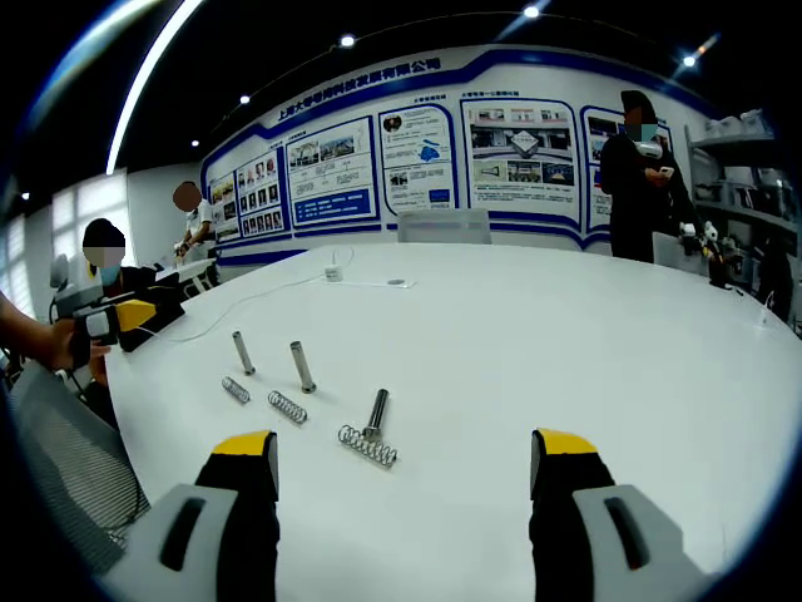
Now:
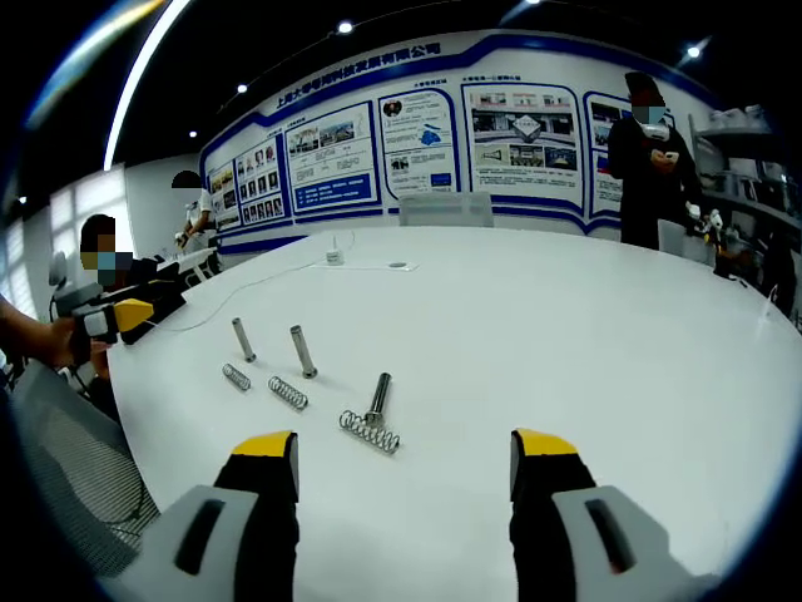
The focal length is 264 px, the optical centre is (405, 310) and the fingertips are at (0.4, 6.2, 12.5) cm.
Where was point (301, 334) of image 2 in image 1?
[301, 349]
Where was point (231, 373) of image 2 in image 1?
[230, 385]
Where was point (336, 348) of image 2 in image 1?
[336, 363]
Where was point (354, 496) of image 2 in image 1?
[352, 509]
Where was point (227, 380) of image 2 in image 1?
[226, 393]
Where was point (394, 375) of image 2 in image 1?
[392, 391]
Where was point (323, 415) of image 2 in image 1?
[322, 430]
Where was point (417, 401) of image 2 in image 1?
[415, 417]
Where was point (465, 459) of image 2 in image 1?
[462, 474]
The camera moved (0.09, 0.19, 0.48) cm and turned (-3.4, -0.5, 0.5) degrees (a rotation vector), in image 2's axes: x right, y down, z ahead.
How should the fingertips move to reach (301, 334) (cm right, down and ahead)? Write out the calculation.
Same point in image 1: (301, 349)
Lens distortion: small
Without the rotation = (301, 349) rotated by (3.4, 0.5, -0.5) degrees = (305, 334)
Parallax in x = 305 - 301 = 4 px, too small to triangulate
Depth ≈ 24.4 cm
Right of the camera ≈ -10.2 cm
Down from the camera ≈ 2.3 cm
From the fingertips = (right, down, depth) - fingertips = (-10.2, 2.3, 24.4) - (0.4, 6.2, 12.5) = (-10.6, -3.9, 11.9) cm
Would the fingertips close on that exact spot? no
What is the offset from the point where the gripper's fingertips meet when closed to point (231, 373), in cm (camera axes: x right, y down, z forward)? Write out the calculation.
Same point in image 1: (230, 385)
Lens distortion: too large to triangulate
Depth ≈ 25.3 cm
Right of the camera ≈ -20.3 cm
Down from the camera ≈ 7.2 cm
From the fingertips = (right, down, depth) - fingertips = (-20.3, 7.2, 25.3) - (0.4, 6.2, 12.5) = (-20.7, 1.0, 12.8) cm
Would the fingertips close on that exact spot? no
